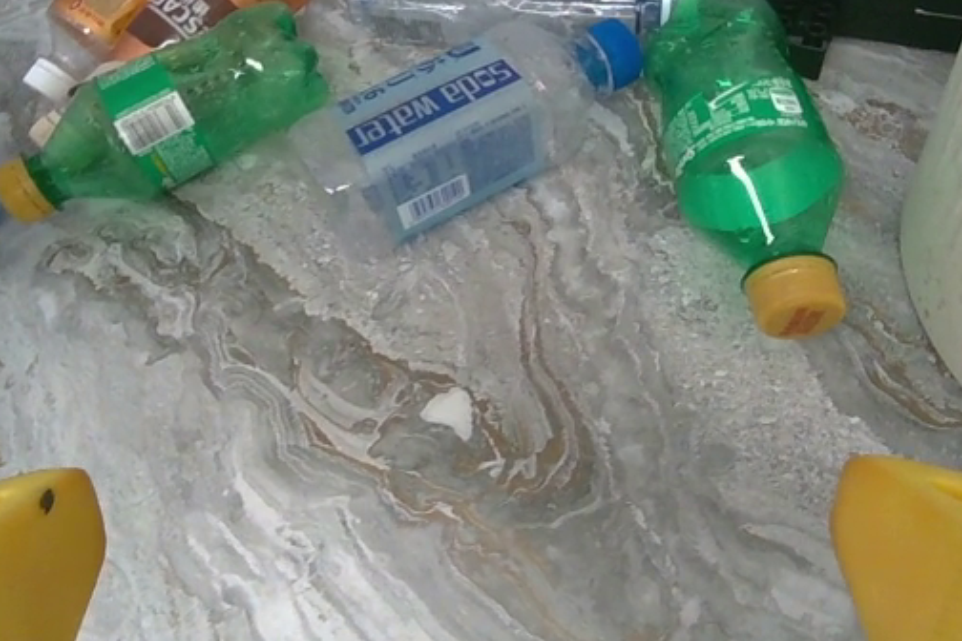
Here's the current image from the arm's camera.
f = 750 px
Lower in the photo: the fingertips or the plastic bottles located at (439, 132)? the fingertips
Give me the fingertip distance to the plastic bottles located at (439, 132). 22.0 centimetres
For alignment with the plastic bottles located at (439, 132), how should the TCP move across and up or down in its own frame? 0.8 centimetres to the left, 2.5 centimetres down
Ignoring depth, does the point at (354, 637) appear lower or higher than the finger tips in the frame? lower
